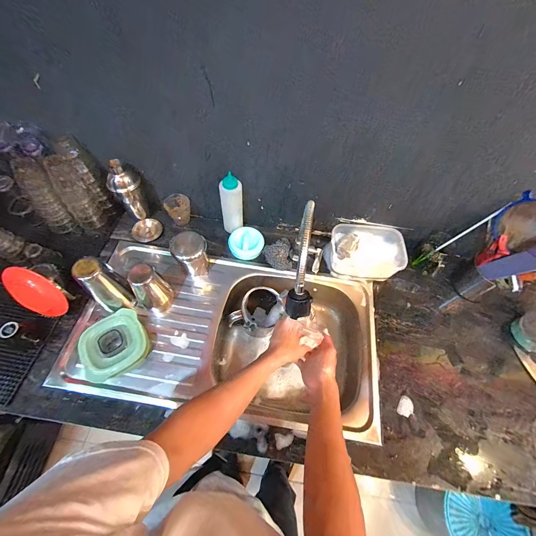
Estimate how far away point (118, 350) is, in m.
0.589
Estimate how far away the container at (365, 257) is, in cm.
76.4
